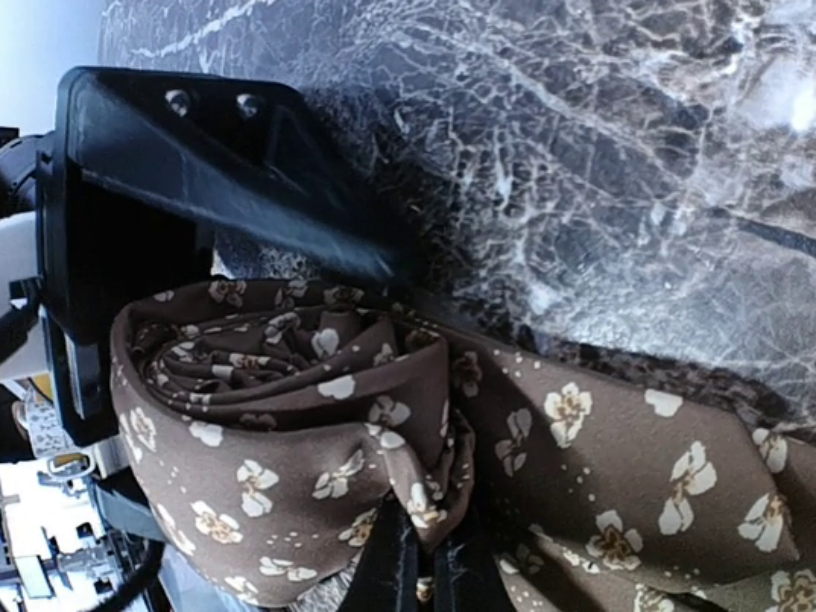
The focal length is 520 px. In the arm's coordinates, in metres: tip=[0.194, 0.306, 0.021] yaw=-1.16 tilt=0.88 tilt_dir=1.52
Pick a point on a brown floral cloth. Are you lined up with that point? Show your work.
Brown floral cloth: pixel (280, 406)
Spot straight below the gripper: (424, 512)
Error right in the picture ≈ -0.006 m
Error up in the picture ≈ 0.028 m
Picture right, in the arm's axes = (cos(yaw), sin(yaw)) = (cos(-1.16), sin(-1.16)) = (0.399, -0.917)
Picture up, in the arm's axes = (-sin(yaw), cos(yaw)) = (0.917, 0.399)
Move = error right · picture right + error up · picture up = -0.006 · (0.399, -0.917) + 0.028 · (0.917, 0.399) = (0.023, 0.017) m
Goal = tip + move = (0.194, 0.306) + (0.023, 0.017) = (0.217, 0.323) m
Length of the move = √(0.023² + 0.017²) = 0.029 m
Lined up (within 0.02 m)? 0.029 ≥ 0.02, so no
